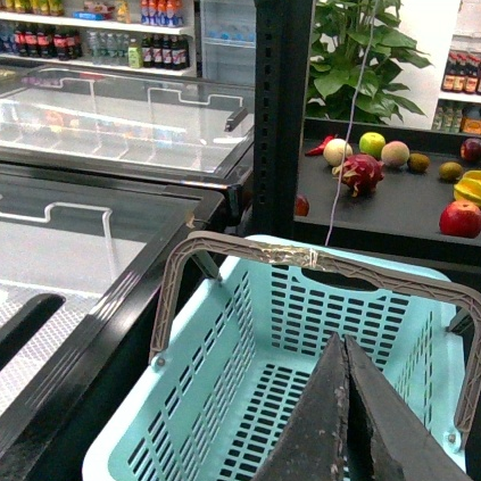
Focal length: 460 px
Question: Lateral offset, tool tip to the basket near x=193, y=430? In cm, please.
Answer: 11.9 cm to the left

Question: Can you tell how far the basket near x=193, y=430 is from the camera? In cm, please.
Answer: roughly 49.7 cm

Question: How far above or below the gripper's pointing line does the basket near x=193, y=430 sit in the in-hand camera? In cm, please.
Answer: 34.1 cm down

